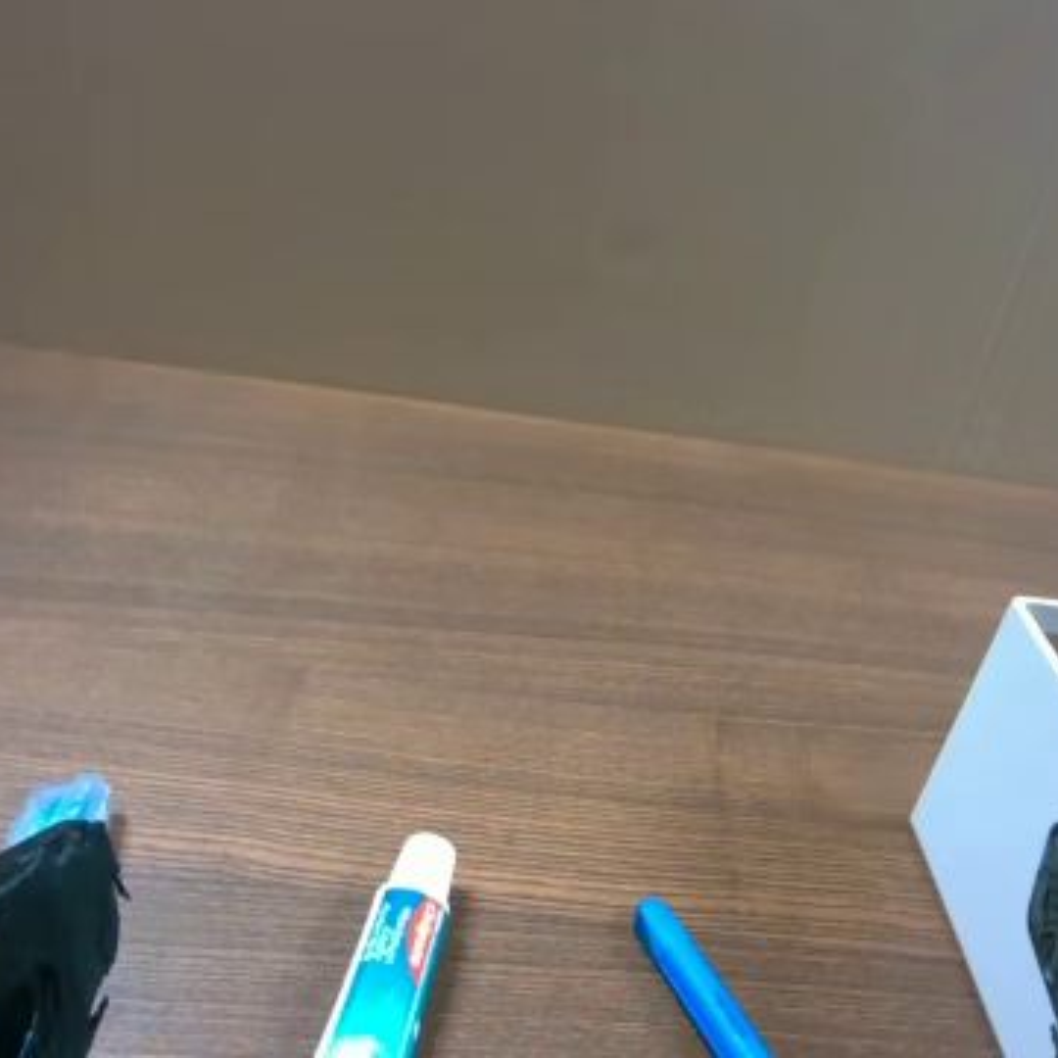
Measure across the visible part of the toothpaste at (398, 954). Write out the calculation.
Real size ≈ 2.3 cm
Edge pixels: (358, 939), (438, 969)
Size in pixels = √((438 − 358)² + (969 − 939)²) = 85 px
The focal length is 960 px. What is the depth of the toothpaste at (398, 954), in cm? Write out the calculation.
Distance = focal length × real size ÷ size in pixels = 960 × 2.3 ÷ 85 = 26.0 cm
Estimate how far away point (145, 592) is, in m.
0.402
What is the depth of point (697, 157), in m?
0.538
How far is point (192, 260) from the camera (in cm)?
57.0
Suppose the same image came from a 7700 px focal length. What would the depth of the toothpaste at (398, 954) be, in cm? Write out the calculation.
Distance = focal length × real size ÷ size in pixels = 7700 × 2.3 ÷ 85 = 208.4 cm
